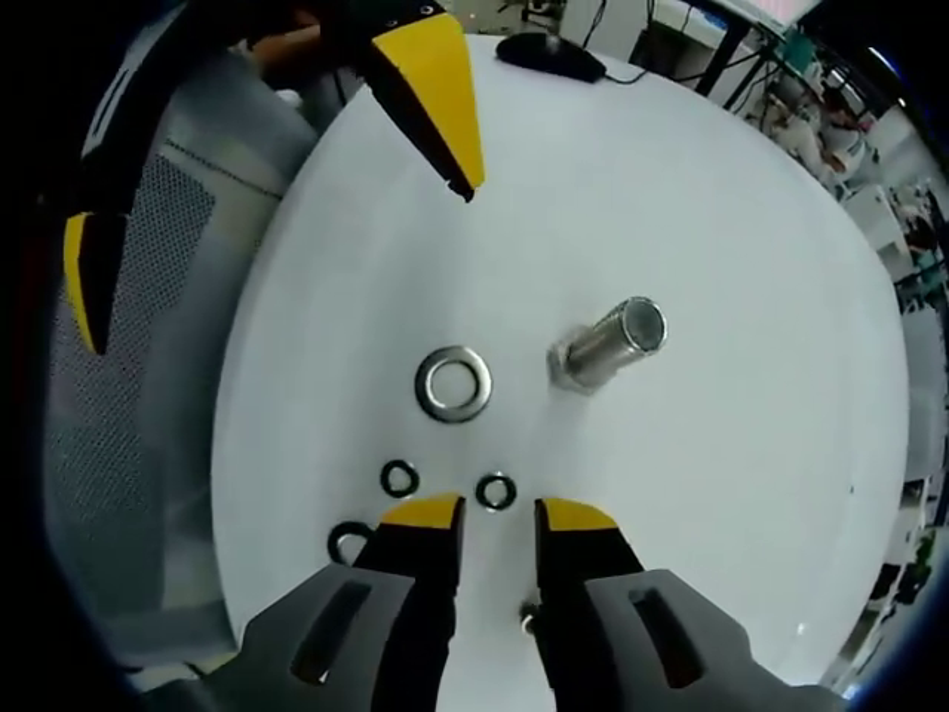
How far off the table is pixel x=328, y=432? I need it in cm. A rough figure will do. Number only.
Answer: 0
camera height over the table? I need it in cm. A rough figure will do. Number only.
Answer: 15
